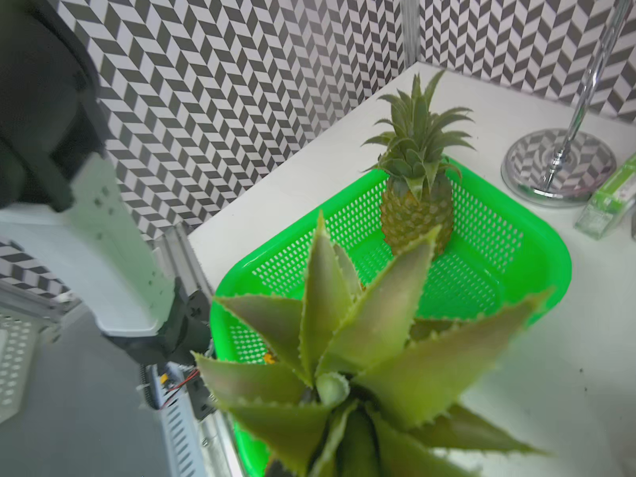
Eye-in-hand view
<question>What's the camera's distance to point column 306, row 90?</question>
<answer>63.3 cm</answer>
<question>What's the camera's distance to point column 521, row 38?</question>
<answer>49.6 cm</answer>
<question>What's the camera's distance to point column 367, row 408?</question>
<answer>7.6 cm</answer>
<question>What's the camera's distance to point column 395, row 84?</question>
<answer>69.6 cm</answer>
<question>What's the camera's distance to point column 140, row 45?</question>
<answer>45.3 cm</answer>
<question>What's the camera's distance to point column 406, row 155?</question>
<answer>27.6 cm</answer>
